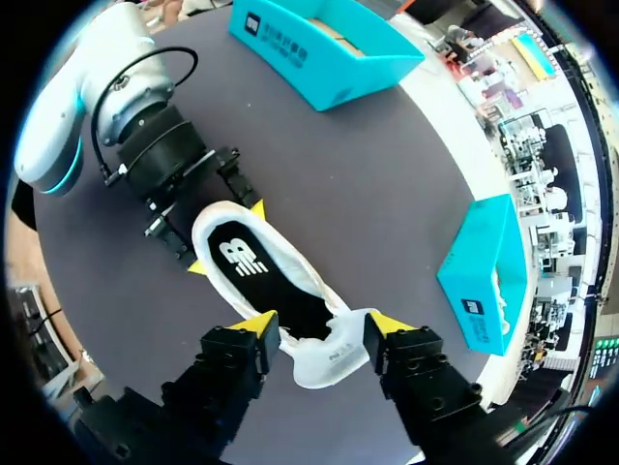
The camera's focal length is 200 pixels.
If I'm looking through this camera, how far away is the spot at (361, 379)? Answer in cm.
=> 31.0
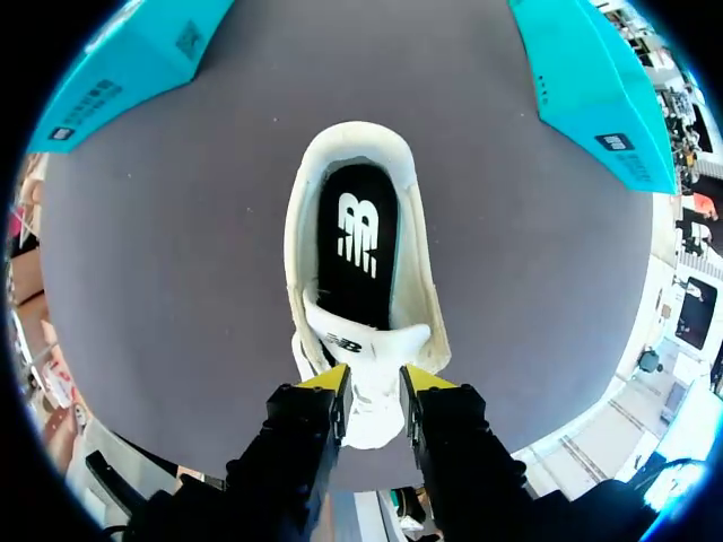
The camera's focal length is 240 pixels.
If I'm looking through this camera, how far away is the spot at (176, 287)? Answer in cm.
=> 18.3
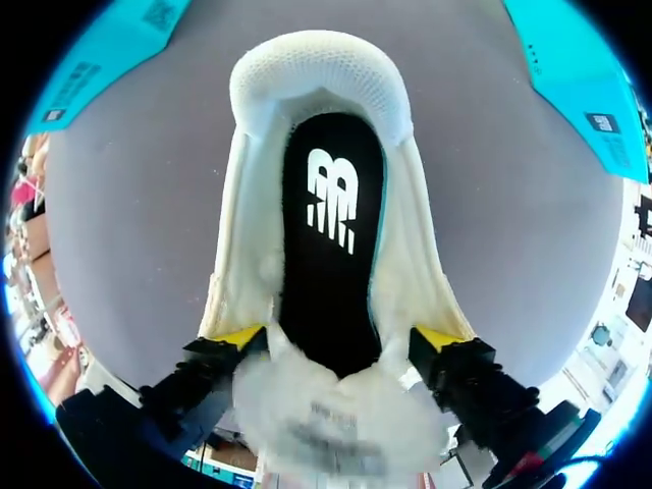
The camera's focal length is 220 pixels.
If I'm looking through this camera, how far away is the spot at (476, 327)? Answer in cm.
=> 20.9
